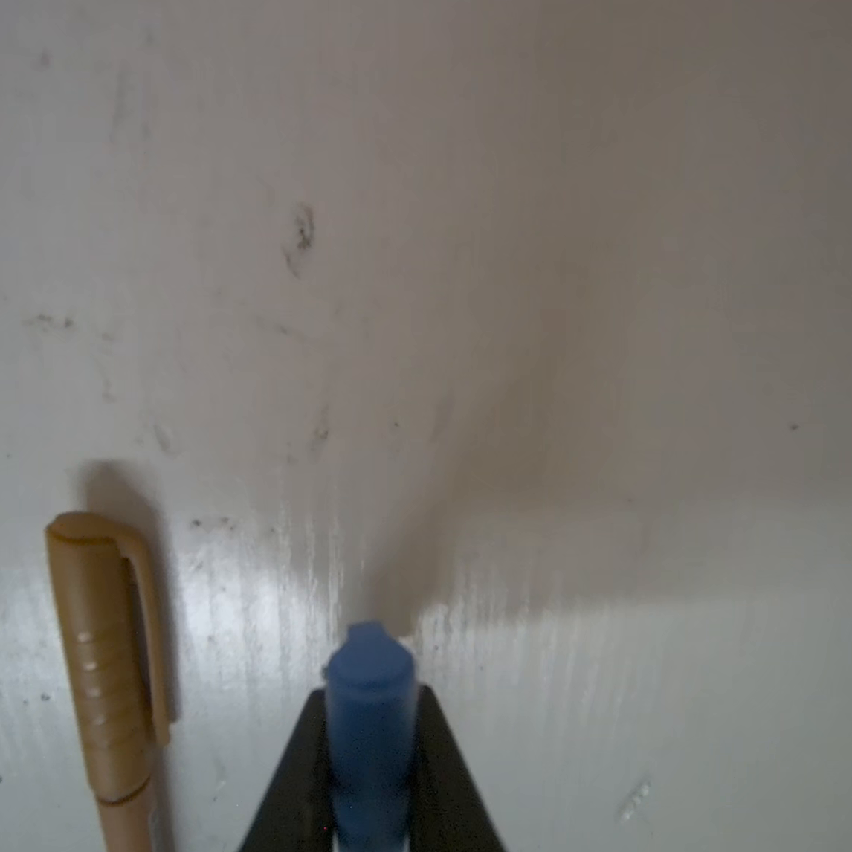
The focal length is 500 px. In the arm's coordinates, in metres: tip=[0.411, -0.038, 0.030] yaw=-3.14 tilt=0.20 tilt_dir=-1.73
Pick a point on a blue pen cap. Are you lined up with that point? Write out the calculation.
Blue pen cap: pixel (374, 666)
Spot straight below the gripper: (363, 716)
Error right in the picture ≈ 0.001 m
Error up in the picture ≈ 0.023 m
Picture right, in the arm's axes = (cos(yaw), sin(yaw)) = (cos(-3.14), sin(-3.14)) = (-1.000, -0.002)
Picture up, in the arm's axes = (-sin(yaw), cos(yaw)) = (0.002, -1.000)
Move = error right × picture right + error up × picture up = 0.001 × (-1.000, -0.002) + 0.023 × (0.002, -1.000) = (-0.001, -0.023) m
Goal = tip + move = (0.411, -0.038) + (-0.001, -0.023) = (0.410, -0.061) m
Length of the move = √((-0.001)² + (-0.023)²) = 0.023 m
Lined up (within 0.02 m)? 0.023 ≥ 0.02, so no
